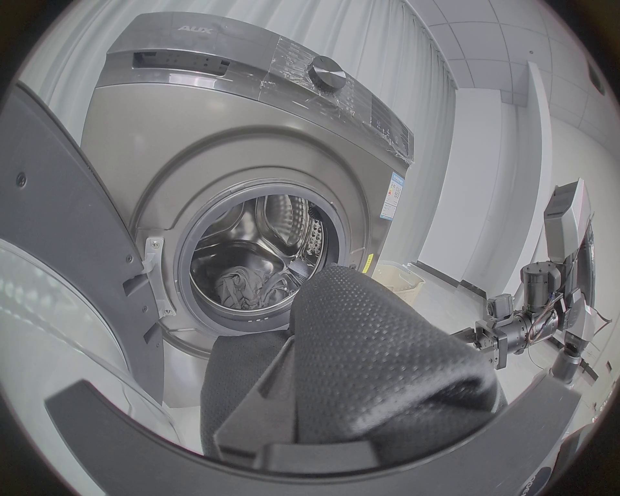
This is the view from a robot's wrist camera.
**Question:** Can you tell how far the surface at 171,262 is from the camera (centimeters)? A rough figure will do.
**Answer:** 18 centimeters

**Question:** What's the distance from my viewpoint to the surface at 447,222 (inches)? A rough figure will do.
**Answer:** 72 inches

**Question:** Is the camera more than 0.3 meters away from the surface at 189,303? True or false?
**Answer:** false

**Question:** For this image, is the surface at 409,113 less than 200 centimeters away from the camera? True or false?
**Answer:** true

